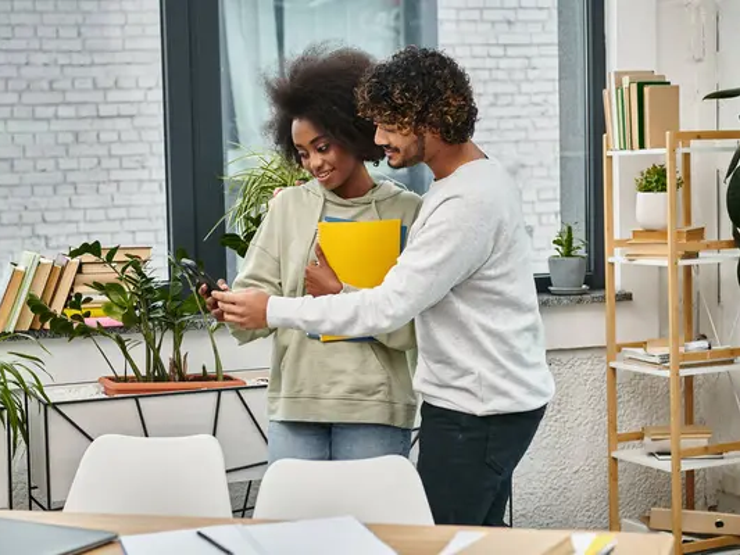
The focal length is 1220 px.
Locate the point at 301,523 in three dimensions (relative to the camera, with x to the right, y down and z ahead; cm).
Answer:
(-11, 41, 203)

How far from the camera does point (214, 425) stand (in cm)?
331

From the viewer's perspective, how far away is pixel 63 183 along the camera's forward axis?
3915 mm

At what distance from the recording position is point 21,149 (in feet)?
12.7

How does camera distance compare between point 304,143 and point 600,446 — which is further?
point 600,446

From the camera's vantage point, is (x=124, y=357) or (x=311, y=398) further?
(x=124, y=357)

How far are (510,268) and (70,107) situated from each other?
2037 mm

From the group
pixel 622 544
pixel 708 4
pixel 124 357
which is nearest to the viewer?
pixel 622 544

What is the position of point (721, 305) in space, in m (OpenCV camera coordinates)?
(1.27, 0.10, 4.42)

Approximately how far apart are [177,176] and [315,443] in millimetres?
1623

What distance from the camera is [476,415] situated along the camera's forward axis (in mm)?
2366

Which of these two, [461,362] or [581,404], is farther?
[581,404]

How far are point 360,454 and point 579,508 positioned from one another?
2.08 metres

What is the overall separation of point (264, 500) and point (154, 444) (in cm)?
30

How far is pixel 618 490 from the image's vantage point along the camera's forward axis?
14.4 ft

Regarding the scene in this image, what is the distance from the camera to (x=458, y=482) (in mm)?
2393

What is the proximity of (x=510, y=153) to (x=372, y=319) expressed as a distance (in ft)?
7.46

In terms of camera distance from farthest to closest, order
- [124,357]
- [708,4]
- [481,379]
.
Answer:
[708,4] → [124,357] → [481,379]

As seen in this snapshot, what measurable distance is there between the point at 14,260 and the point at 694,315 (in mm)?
2438

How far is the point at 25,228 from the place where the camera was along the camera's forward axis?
3.88m

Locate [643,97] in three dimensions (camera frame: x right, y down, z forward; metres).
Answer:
(0.90, -0.59, 4.00)

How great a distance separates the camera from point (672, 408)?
12.8 feet

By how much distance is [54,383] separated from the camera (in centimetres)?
370
